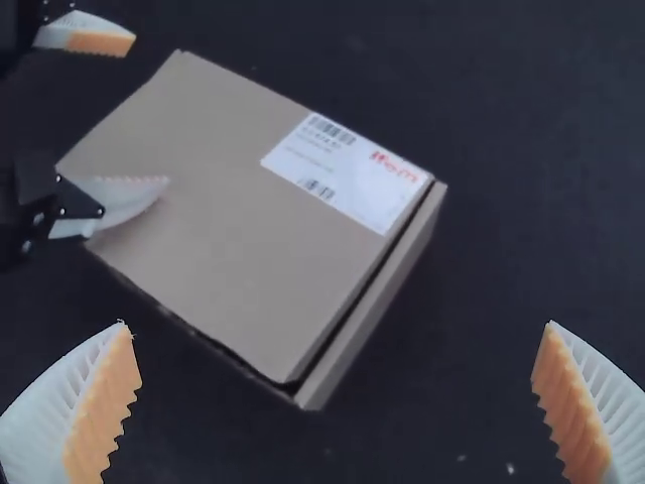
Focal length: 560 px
The white label at column 348, row 171 and pixel column 149, row 312 differ in depth, and the closer of them is the white label at column 348, row 171.
A string stretched from pixel column 484, row 174 to pixel column 149, row 312 would measure 24 cm.
Along the camera's viewing axis, the lid at column 243, row 228 is 26 cm out.
Pixel column 448, row 439 sits deeper in the scene than pixel column 256, row 278, by 6 cm.
Pixel column 484, row 174 is at a depth of 36 cm.
The camera sees pixel column 390, row 413 at a depth of 32 cm.
When pixel column 22, row 366 and pixel column 383, row 206 are compared by distance to the camera, the closer is pixel column 383, row 206.
